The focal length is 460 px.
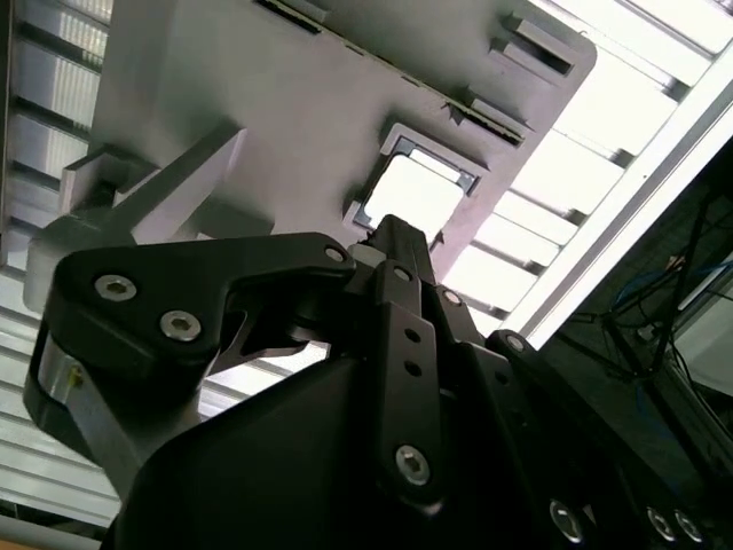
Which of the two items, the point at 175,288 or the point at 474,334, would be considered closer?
the point at 175,288

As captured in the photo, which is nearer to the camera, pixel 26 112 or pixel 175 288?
pixel 175 288

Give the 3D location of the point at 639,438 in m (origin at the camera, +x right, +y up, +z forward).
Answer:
(0.978, -0.594, 1.598)

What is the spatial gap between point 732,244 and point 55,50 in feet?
4.62

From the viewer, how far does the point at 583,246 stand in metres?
0.28

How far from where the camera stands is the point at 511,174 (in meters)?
0.25

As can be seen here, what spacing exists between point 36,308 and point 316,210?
156 mm

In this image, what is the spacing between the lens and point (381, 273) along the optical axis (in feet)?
0.39

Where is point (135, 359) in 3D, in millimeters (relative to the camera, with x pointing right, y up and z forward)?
(-35, -13, 69)

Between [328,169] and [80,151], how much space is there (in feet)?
0.47

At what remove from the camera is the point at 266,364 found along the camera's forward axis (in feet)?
1.12

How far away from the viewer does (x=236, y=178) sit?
0.836 feet

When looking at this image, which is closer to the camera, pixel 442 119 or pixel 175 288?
pixel 175 288

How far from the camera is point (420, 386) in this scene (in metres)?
0.08

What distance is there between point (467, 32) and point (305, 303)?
0.17m

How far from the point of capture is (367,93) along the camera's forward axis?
9.01 inches

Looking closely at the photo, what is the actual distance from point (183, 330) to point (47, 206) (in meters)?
0.27

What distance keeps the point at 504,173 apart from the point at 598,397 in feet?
4.92

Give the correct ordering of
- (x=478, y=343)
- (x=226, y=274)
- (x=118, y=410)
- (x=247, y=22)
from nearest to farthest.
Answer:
(x=118, y=410) < (x=226, y=274) < (x=478, y=343) < (x=247, y=22)

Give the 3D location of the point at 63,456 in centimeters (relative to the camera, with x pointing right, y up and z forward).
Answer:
(-27.1, -16.7, 40.3)

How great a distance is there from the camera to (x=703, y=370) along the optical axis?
122.1cm

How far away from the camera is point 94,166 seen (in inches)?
9.21

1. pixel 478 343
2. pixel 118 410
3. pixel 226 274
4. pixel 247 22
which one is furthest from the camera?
pixel 247 22
